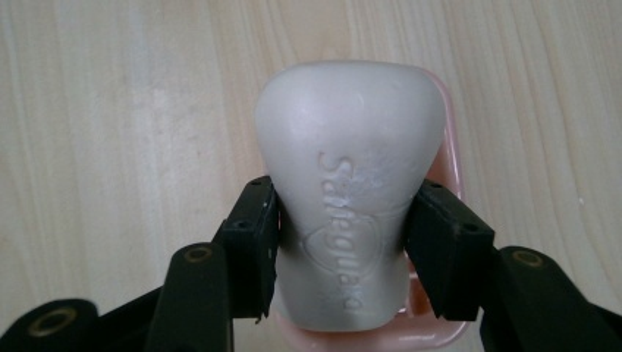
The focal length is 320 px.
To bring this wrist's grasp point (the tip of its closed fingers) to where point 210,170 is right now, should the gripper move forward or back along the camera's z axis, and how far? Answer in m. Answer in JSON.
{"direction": "forward", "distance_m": 0.055}

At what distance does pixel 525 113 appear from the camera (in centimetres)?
17.5

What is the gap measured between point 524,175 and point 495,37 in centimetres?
7.9

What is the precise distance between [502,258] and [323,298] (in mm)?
45

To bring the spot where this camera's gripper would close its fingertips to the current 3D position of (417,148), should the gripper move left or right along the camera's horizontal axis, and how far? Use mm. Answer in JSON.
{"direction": "right", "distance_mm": 18}

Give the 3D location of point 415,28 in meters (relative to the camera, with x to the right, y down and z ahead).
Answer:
(0.059, -0.082, 0.178)

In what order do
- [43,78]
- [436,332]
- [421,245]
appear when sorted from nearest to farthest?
[421,245] < [436,332] < [43,78]

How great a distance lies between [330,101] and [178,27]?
0.459 ft

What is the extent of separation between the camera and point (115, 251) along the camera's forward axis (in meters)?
0.16

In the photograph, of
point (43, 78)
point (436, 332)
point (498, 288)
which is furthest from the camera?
point (43, 78)

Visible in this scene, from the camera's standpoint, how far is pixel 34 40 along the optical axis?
172mm

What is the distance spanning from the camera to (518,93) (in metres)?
0.18

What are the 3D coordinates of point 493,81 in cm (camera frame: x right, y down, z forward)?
(10.2, -5.2, 17.6)

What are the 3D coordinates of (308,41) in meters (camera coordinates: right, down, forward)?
(-0.001, -0.074, 0.175)

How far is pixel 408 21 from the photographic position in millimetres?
178

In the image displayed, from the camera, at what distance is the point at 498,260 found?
0.07 meters

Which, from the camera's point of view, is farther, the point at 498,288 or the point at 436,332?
the point at 436,332

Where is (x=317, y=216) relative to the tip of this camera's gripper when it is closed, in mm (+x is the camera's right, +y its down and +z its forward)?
(-7, 4, -30)

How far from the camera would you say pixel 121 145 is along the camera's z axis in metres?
0.17

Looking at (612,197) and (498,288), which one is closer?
(498,288)

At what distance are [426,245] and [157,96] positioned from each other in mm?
155

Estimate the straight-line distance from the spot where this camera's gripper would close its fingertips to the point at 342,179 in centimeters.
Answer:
3.3

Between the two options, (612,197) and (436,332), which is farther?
(612,197)

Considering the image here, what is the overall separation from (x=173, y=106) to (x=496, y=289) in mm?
165

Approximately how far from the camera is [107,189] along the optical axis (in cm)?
16.5

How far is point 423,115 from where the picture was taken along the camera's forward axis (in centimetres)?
8.1

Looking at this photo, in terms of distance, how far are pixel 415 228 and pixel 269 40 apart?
0.442 feet
